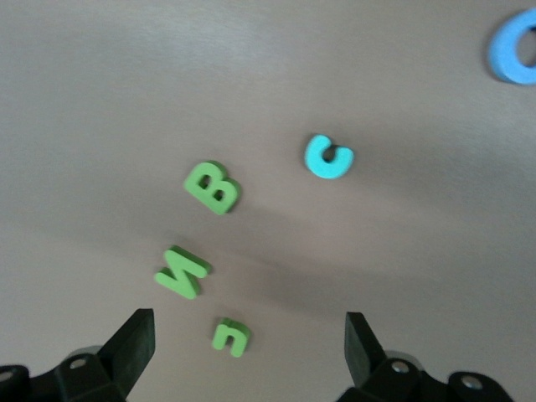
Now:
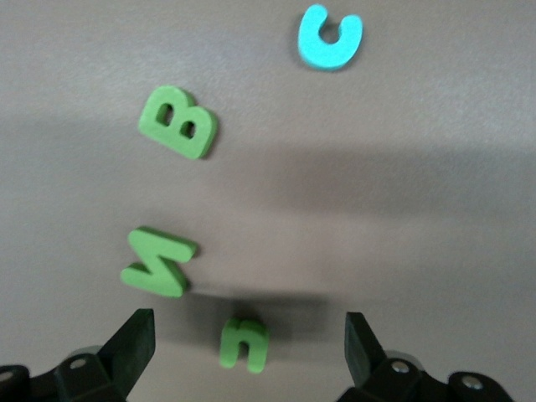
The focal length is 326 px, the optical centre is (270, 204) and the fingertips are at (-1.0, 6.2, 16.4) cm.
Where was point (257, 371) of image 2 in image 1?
[237, 356]
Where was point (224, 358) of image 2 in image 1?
[215, 342]
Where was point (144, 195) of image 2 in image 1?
[179, 229]
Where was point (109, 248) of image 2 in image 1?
[149, 255]
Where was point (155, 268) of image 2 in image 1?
[179, 277]
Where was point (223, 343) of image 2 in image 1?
[216, 333]
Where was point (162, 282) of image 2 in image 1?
[182, 287]
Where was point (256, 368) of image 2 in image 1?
[236, 353]
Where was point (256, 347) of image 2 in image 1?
[239, 341]
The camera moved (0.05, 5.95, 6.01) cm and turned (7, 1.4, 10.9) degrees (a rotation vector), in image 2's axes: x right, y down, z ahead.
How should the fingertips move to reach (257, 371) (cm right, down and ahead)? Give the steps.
Match in image 1: (237, 356)
Lens distortion: small
With the camera's turn undone = (237, 356) rotated by (-7, -1.4, -10.9) degrees = (262, 412)
Shift in y = 412 - 371 = 41 px
Pixels from centre = 412 - 204 = 208 px
Depth = (focal length * move down - pixels from centre * move ahead) / shift = (326 * 5.95 - 208 * 6.01) / 41 = (1939.7 - 1250.08) / 41 = 689.62 / 41 = 16.8 cm
Right of the camera = (x - centre x) * depth / focal length = (257 - 270) * 16.8 / 326 = -0.7 cm
Down from the camera = (y - centre y) * depth / focal length = (371 - 204) * 16.8 / 326 = 8.6 cm
Offset = (right, down, depth) - fingertips = (-0.7, 8.6, 16.8) - (-1.0, 6.2, 16.4) = (0.3, 2.4, 0.4) cm
Is that point where the fingertips would close? no
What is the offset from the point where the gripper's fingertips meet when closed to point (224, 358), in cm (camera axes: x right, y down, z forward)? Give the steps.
Match in image 1: (215, 342)
Lens distortion: small
With the camera's turn undone = (215, 342) rotated by (-7, -1.4, -10.9) degrees = (236, 402)
Shift in y = 402 - 358 = 44 px
Pixels from centre = 402 - 204 = 198 px
Depth = (focal length * move down - pixels from centre * move ahead) / shift = (326 * 5.95 - 198 * 6.01) / 44 = (1939.7 - 1189.98) / 44 = 749.72 / 44 = 17.0 cm
Right of the camera = (x - centre x) * depth / focal length = (224 - 270) * 17.0 / 326 = -2.4 cm
Down from the camera = (y - centre y) * depth / focal length = (358 - 204) * 17.0 / 326 = 8.0 cm
Offset = (right, down, depth) - fingertips = (-2.4, 8.0, 17.0) - (-1.0, 6.2, 16.4) = (-1.4, 1.8, 0.6) cm
Is that point where the fingertips would close? no
